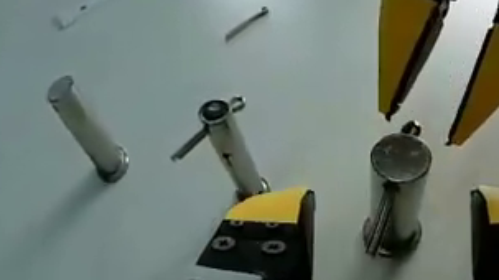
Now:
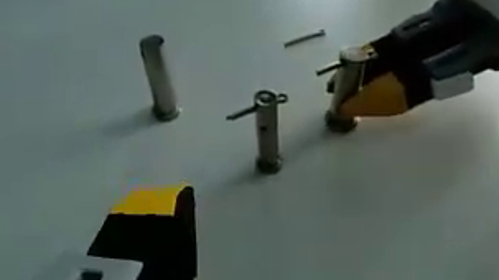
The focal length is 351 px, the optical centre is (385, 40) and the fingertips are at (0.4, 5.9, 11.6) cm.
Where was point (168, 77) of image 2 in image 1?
[96, 124]
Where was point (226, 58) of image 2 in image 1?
[162, 78]
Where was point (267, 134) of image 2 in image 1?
[234, 159]
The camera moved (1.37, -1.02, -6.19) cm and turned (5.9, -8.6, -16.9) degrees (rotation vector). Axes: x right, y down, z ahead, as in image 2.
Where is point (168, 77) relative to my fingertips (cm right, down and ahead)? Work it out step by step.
Match in image 1: (96, 124)
Lens distortion: too large to triangulate
Estimated depth ~ 21.8 cm
Right of the camera ~ -15.8 cm
Down from the camera ~ 2.6 cm
Offset = (right, down, depth) - fingertips = (-15.8, 2.6, 21.8) - (0.4, 5.9, 11.6) = (-16.2, -3.3, 10.2) cm
Between the fingers? no
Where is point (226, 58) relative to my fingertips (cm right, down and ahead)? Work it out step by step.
Match in image 1: (162, 78)
Lens distortion: too large to triangulate
Estimated depth ~ 30.7 cm
Right of the camera ~ -15.1 cm
Down from the camera ~ 1.7 cm
Offset = (right, down, depth) - fingertips = (-15.1, 1.7, 30.7) - (0.4, 5.9, 11.6) = (-15.5, -4.2, 19.1) cm
Between the fingers? no
